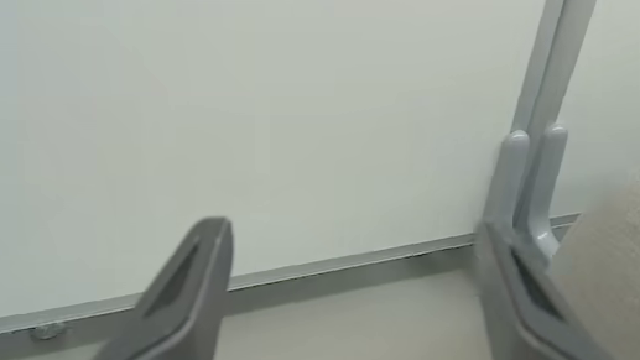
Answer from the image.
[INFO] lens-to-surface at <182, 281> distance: 9 cm
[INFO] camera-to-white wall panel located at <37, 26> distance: 50 cm
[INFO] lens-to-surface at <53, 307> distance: 63 cm
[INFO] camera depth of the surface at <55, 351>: 68 cm
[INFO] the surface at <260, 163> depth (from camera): 64 cm
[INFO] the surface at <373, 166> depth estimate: 70 cm
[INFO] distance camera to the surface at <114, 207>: 60 cm
